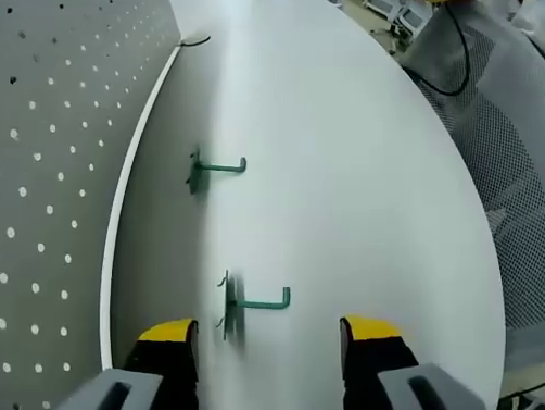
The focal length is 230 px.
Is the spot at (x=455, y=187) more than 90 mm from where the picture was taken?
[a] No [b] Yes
b
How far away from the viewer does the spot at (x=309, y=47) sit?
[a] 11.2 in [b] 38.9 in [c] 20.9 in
a
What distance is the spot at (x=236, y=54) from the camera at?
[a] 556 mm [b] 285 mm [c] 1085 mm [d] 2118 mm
b
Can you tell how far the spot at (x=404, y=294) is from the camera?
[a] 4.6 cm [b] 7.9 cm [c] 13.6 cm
c
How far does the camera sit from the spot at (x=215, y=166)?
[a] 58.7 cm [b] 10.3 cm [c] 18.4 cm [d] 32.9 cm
c
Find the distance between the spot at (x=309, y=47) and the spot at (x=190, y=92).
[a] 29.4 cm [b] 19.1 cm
b
